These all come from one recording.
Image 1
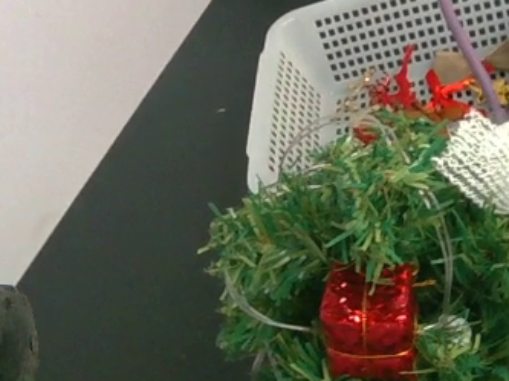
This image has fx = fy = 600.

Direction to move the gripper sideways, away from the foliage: left.
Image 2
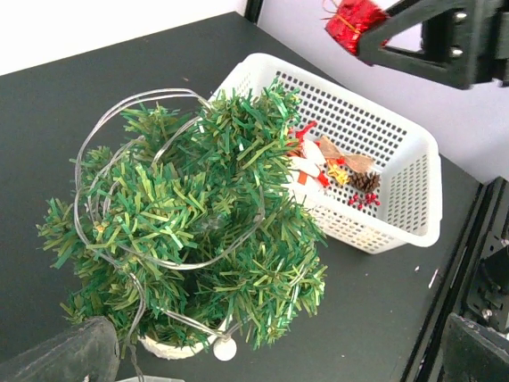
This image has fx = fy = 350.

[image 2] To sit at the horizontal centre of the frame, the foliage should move right.
